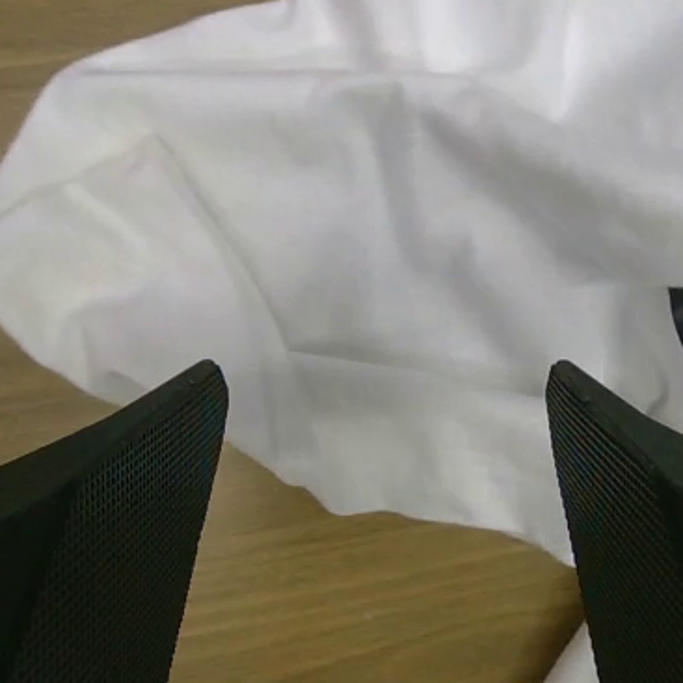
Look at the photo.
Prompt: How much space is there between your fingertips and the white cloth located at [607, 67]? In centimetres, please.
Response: 11.5

